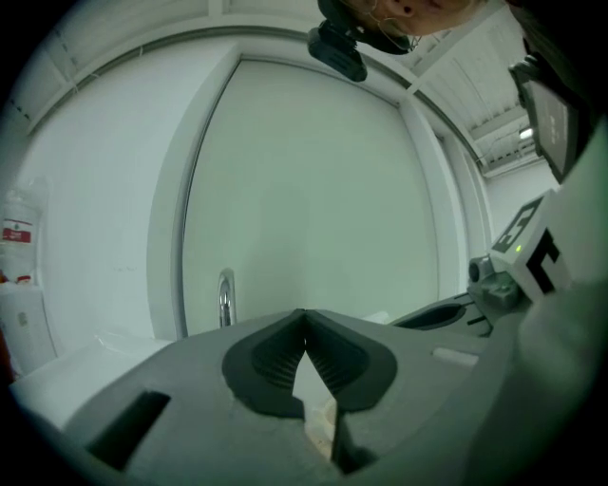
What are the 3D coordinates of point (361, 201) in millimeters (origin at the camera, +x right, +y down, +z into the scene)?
(281, -198, 665)

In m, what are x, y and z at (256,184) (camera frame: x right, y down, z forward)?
(-0.186, -0.224, 0.525)

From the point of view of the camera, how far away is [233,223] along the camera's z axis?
48.4 cm

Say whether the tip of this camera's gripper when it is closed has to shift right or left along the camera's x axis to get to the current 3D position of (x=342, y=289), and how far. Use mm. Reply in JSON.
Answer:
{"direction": "right", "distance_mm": 151}

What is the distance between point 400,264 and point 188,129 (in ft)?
3.846

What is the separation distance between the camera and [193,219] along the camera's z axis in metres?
0.441

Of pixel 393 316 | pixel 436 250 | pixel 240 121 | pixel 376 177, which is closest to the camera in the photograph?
pixel 240 121

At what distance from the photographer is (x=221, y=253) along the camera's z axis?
0.459 m

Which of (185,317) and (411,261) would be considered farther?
(411,261)

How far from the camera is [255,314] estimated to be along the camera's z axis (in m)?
0.461

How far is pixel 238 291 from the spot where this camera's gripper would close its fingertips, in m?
0.438

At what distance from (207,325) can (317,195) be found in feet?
2.176

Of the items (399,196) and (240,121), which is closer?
(240,121)

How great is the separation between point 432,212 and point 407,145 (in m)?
0.608

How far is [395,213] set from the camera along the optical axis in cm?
74.1

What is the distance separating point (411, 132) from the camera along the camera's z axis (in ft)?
3.260

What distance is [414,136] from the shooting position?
98.0cm

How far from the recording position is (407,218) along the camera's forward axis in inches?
30.54

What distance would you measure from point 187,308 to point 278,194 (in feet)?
1.791

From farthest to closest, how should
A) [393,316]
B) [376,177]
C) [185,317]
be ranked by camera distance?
1. [376,177]
2. [393,316]
3. [185,317]

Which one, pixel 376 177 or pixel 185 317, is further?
pixel 376 177

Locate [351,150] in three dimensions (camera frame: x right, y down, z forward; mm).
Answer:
(266, -512, 701)

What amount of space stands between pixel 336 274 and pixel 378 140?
950 mm

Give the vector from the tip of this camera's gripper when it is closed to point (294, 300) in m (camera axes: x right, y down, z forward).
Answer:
(-0.043, 0.166, 0.399)

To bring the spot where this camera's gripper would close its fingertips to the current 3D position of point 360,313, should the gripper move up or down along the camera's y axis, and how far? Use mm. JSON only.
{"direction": "down", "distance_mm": 272}

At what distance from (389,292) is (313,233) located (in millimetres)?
505

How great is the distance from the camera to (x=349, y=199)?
2.109 ft
